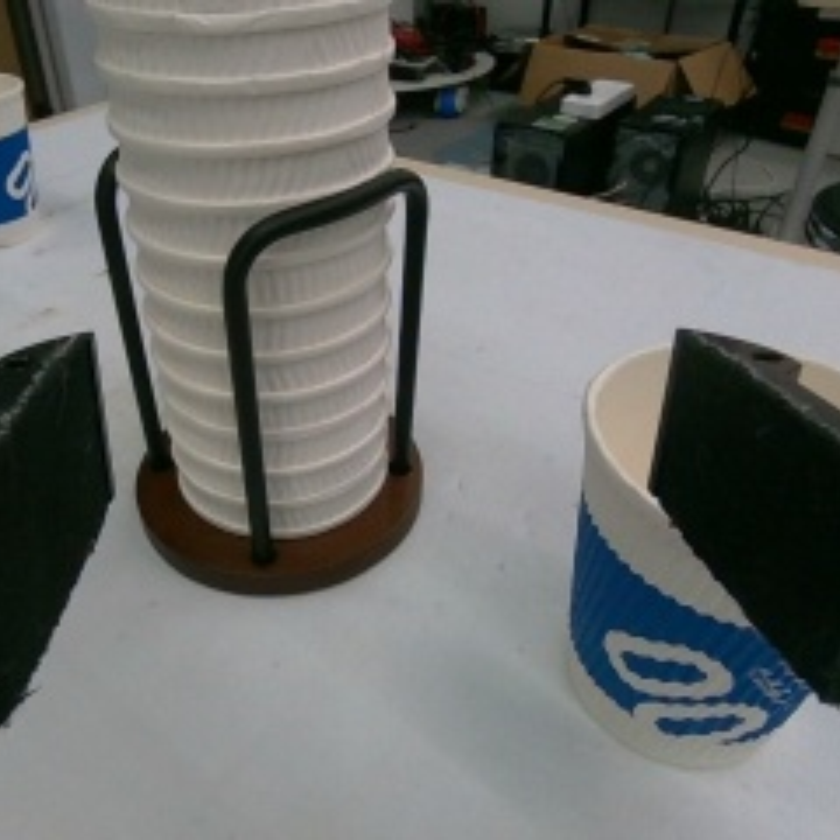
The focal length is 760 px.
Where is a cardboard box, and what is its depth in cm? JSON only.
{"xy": [673, 64], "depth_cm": 225.2}
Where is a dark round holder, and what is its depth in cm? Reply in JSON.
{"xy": [257, 565], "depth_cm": 24.7}
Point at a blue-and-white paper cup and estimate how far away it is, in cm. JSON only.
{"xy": [691, 691], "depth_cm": 17.9}
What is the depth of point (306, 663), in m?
0.231
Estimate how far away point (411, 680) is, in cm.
22.5
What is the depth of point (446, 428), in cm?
32.1
